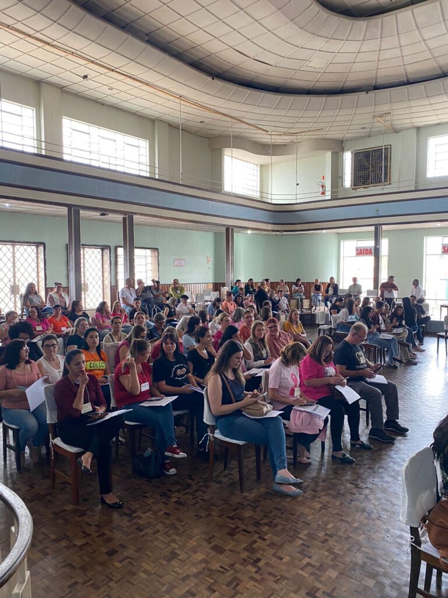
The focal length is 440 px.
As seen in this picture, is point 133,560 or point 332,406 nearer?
point 133,560

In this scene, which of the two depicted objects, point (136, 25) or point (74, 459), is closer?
point (74, 459)

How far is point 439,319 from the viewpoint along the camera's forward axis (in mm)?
13875

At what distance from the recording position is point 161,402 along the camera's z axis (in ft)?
13.3

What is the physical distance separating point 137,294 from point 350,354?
277 inches

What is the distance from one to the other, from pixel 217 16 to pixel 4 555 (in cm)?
1015

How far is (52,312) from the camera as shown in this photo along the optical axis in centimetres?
848

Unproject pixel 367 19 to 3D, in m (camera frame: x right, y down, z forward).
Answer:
(3.29, -6.39, 9.98)

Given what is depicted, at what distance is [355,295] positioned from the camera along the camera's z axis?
1238cm

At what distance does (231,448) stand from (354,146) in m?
16.4

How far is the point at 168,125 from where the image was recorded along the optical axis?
15.3m

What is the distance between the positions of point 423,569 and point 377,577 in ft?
1.12

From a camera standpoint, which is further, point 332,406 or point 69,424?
point 332,406

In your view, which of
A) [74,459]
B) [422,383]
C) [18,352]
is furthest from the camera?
[422,383]

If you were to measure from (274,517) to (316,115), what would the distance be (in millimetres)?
13888

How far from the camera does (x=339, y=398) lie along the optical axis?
439cm

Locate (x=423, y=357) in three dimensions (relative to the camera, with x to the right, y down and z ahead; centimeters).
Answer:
(428, 125, 937)

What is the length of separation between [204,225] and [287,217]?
12.8ft

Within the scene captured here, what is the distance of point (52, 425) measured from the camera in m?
3.71

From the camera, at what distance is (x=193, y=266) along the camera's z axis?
59.3 feet

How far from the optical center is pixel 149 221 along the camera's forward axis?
13430 millimetres

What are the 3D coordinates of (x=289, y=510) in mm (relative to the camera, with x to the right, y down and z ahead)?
(504, 1637, 3373)

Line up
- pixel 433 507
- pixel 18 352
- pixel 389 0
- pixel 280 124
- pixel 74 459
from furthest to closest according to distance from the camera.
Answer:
pixel 280 124
pixel 389 0
pixel 18 352
pixel 74 459
pixel 433 507
